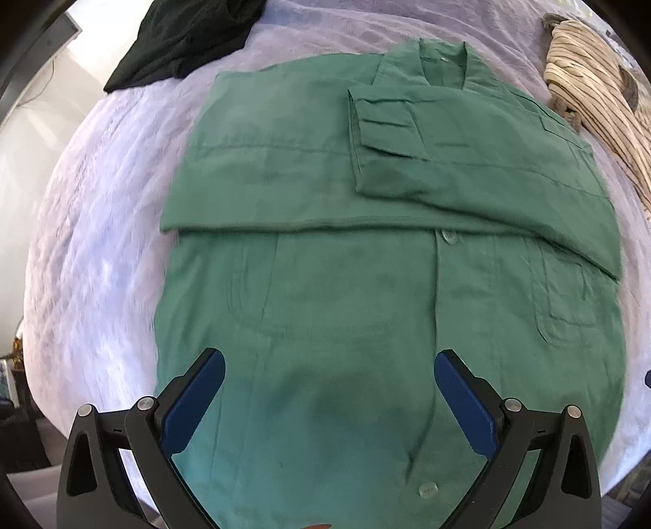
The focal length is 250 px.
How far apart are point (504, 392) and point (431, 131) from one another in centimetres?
22.6

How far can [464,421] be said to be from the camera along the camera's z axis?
7.2 cm

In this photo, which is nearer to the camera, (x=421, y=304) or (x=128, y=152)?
(x=421, y=304)

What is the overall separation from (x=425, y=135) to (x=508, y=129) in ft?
0.333

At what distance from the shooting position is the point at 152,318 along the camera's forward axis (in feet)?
0.618

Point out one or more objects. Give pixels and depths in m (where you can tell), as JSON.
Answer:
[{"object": "cream striped garment", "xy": [598, 94]}, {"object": "large green button-up shirt", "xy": [346, 293], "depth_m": 0.177}, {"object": "pale lilac bedspread", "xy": [101, 243]}, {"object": "black garment", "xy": [183, 36]}]

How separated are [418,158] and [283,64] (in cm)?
17.1

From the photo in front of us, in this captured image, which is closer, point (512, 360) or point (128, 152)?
point (512, 360)

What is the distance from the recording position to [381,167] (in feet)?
0.606

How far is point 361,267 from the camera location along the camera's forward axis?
179 millimetres

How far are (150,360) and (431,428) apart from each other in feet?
0.810

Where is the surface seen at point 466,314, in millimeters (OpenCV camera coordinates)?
(106, 28, 165)

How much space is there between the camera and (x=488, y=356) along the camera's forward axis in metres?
0.156

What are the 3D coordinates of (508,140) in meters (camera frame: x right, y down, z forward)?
(0.179, -0.132, 0.169)

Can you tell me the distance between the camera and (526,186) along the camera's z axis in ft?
0.545

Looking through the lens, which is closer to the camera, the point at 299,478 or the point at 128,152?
the point at 299,478

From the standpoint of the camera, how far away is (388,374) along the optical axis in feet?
0.533

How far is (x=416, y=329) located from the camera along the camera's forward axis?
0.168 m
